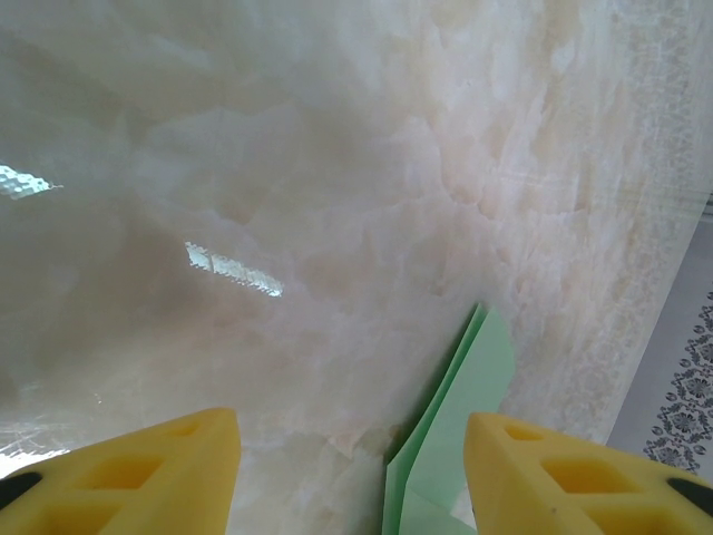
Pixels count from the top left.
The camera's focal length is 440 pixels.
Compared with the spot at (86, 36), is the spot at (667, 281) closer to the camera? Yes or no?
=> no
How far does the spot at (164, 505) lie from the point of view of this shot?
=> 0.059 m
Tell me the distance between the camera and the spot at (654, 41).
=> 0.304 m
How far back from the lens is the spot at (320, 210)?
=> 0.137 m
closer to camera: the spot at (240, 513) or the spot at (240, 175)?
=> the spot at (240, 175)
Judging from the image, how far is the spot at (320, 210) from the spot at (667, 281)?
=> 0.672 m
